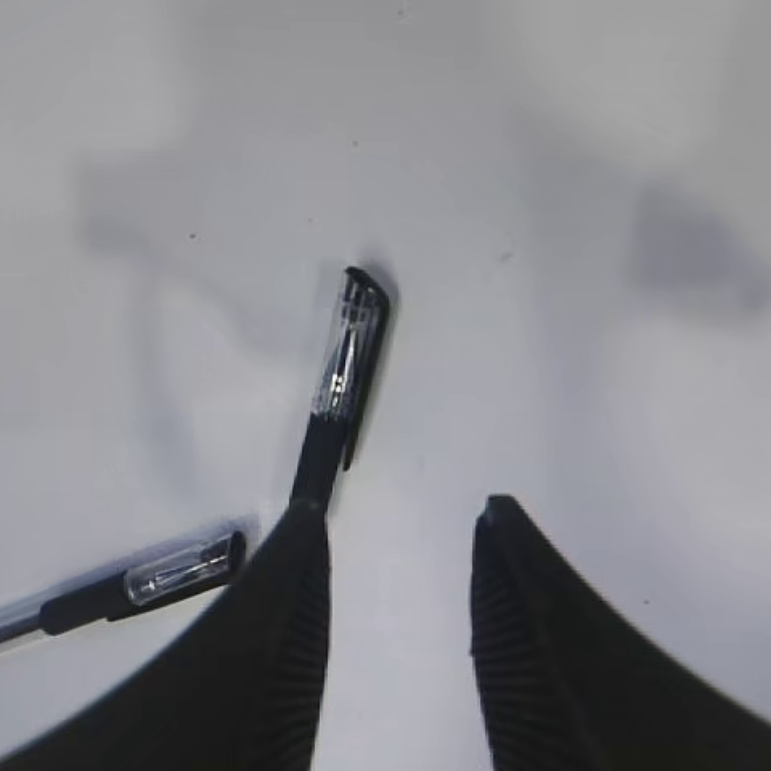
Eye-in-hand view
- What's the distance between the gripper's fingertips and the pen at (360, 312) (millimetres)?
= 78
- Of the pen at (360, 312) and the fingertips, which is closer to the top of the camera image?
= the pen at (360, 312)
